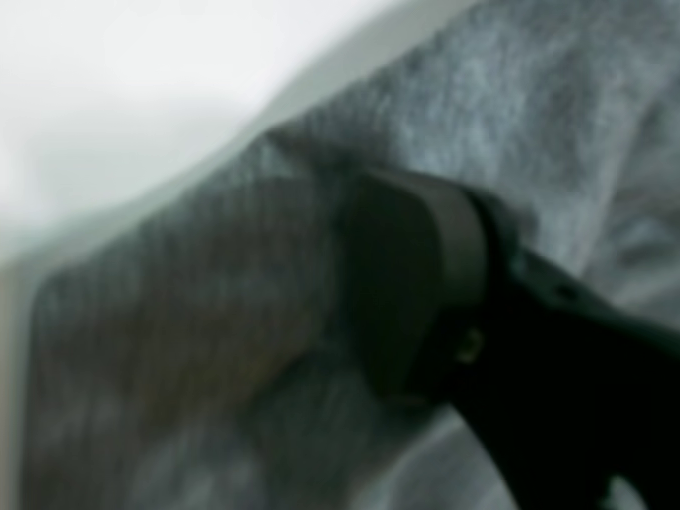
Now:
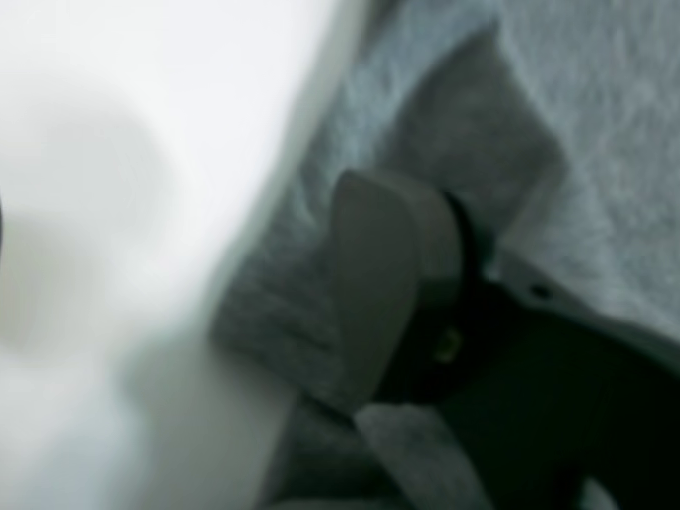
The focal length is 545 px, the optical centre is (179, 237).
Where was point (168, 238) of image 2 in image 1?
hidden
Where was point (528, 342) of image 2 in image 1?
on the gripper
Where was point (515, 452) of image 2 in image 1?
on the gripper
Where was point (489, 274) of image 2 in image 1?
on the gripper
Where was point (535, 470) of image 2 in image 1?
on the gripper
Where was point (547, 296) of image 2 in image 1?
on the gripper
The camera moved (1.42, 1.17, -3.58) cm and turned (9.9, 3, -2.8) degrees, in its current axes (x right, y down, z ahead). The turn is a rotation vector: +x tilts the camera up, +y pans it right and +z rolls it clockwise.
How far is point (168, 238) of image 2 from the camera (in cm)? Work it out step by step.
In image 1: hidden, so can't triangulate
Depth by eye ≈ 16.0 cm
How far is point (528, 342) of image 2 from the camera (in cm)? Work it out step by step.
In image 1: it moves with the camera, so can't triangulate
Depth by eye ≈ 6.8 cm
